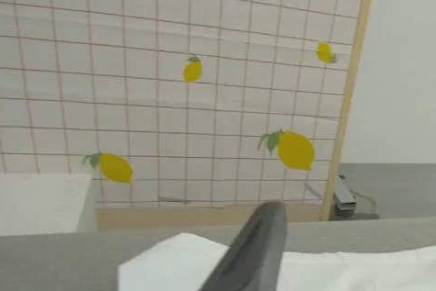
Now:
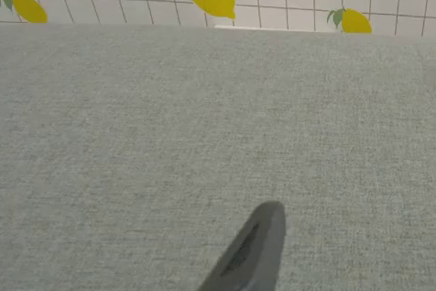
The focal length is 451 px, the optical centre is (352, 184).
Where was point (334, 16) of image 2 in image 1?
[91, 159]
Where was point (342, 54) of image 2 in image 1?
[14, 281]
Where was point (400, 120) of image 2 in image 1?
out of view
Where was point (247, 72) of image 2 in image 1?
out of view
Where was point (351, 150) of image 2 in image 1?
out of view
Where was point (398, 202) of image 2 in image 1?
out of view
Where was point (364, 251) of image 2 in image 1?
out of view
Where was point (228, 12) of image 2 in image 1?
out of view
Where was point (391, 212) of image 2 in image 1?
out of view
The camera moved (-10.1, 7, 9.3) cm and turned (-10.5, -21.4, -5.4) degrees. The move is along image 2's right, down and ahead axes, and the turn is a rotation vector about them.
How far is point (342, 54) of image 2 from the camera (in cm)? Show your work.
Same point in image 1: (14, 281)
Lens distortion: too large to triangulate
Depth by eye ≈ 28.6 cm
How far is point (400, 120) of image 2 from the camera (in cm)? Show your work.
Same point in image 1: out of view, so can't triangulate
Depth by eye ≈ 22.6 cm
